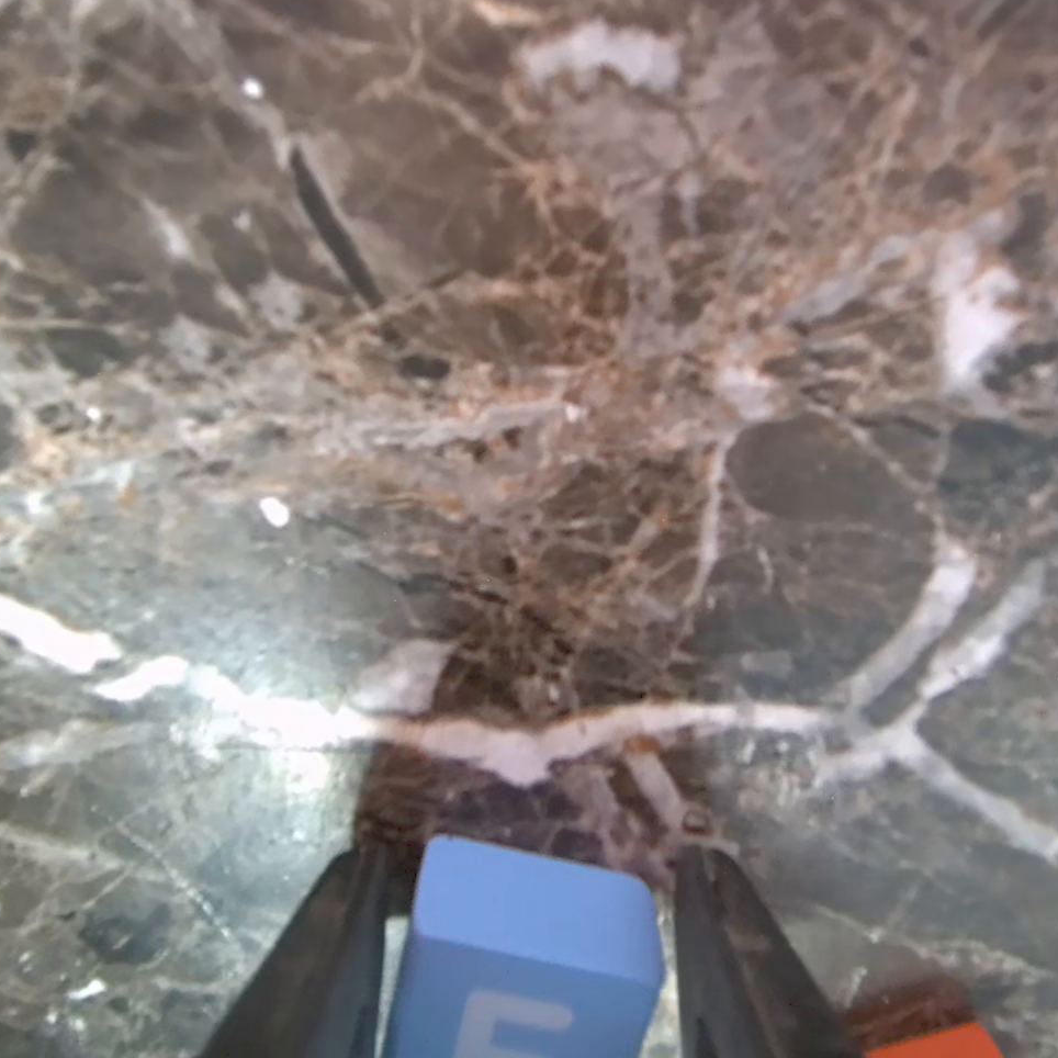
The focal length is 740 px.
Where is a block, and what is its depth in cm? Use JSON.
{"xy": [532, 948], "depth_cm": 7.9}
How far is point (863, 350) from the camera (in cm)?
8.2
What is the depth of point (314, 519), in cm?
8.6
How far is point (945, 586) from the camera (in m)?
0.088
